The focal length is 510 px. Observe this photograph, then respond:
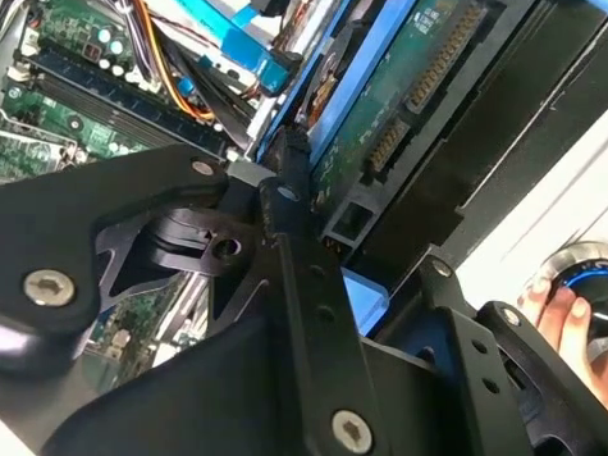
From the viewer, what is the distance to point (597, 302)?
0.40 m

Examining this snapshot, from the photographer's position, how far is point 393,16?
0.13 meters

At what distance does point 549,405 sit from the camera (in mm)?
101

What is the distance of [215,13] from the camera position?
159 millimetres

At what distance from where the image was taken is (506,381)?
8.7 centimetres

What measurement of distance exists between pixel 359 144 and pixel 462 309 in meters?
0.04

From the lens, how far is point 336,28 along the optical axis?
0.18m

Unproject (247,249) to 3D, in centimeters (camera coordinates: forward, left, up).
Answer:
(10.9, 1.2, -0.4)

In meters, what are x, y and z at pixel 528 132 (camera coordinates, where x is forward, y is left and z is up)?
(0.186, -0.082, 0.035)

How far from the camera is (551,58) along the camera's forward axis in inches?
3.98

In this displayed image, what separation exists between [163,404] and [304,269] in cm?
3.4

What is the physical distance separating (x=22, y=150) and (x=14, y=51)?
82 millimetres

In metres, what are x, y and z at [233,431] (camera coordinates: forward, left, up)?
(0.064, 0.009, -0.025)

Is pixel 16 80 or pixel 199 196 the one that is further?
pixel 16 80

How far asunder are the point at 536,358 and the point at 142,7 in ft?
0.83

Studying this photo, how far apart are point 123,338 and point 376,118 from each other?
38.1 centimetres

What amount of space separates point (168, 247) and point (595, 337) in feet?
1.37

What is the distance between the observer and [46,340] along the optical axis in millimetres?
61

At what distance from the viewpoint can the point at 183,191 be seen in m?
0.10

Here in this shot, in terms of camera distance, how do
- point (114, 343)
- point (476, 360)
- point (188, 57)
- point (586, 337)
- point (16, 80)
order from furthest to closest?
point (114, 343) > point (586, 337) > point (16, 80) > point (188, 57) > point (476, 360)

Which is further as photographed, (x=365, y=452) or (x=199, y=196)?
(x=199, y=196)

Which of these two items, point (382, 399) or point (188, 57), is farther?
point (188, 57)

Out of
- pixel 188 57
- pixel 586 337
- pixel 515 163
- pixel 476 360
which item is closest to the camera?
pixel 476 360
